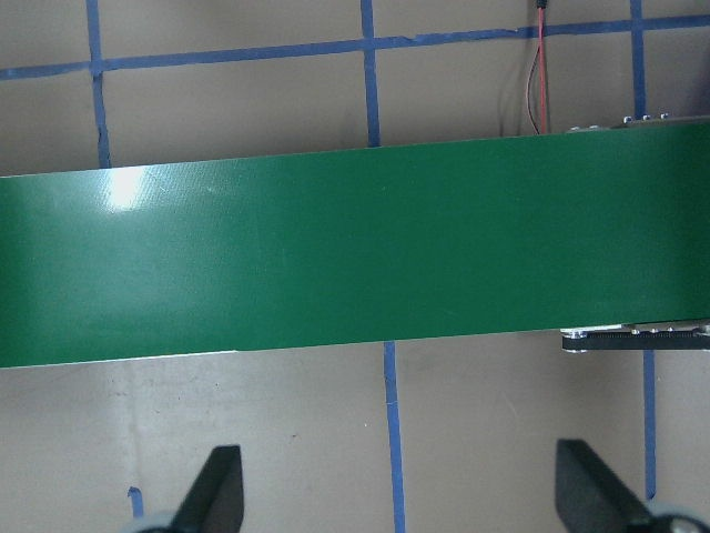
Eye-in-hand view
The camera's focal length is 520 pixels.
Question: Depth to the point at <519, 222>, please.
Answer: 39.2 cm

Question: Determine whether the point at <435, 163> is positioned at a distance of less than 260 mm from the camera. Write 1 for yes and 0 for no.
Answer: 0

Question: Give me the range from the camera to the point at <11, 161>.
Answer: 46.1 cm

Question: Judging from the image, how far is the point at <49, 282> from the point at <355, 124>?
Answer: 28.1 cm

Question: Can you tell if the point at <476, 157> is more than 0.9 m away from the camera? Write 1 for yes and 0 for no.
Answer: 0

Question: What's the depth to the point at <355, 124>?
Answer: 45.7 cm

